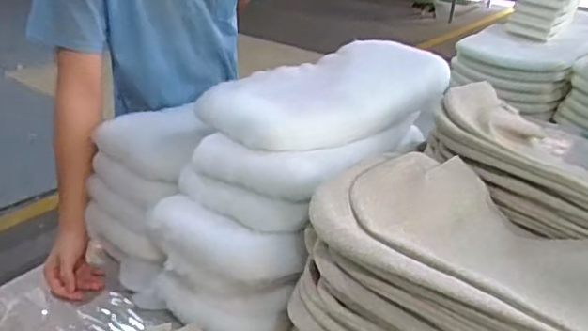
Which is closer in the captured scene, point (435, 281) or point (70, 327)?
point (435, 281)

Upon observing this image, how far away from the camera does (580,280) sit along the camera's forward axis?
0.651 m

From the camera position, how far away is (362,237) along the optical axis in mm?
665

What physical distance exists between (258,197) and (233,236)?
7.0 centimetres

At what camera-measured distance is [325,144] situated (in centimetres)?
90.0

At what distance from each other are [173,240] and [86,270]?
343 mm

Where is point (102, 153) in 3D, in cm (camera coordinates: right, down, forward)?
(-33.9, -2.1, 100.6)

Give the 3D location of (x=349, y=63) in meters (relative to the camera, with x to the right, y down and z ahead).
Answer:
(0.104, -0.189, 1.055)

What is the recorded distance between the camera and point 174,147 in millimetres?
968

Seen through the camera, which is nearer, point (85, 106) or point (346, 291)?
point (346, 291)

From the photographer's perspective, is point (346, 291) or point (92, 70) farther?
point (92, 70)

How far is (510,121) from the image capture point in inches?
38.37

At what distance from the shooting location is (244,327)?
2.836 ft

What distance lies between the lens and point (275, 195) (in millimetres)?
806

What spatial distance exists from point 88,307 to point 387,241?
1.908 feet

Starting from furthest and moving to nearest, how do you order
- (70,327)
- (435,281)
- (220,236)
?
(70,327), (220,236), (435,281)

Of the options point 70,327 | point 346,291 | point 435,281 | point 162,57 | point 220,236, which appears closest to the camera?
point 435,281

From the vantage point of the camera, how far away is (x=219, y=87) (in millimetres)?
945

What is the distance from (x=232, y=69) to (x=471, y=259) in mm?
666

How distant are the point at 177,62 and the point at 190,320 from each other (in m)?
0.486

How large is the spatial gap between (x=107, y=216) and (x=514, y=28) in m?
1.930

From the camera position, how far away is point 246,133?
0.867 meters

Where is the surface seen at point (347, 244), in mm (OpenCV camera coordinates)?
(62, 92, 660)
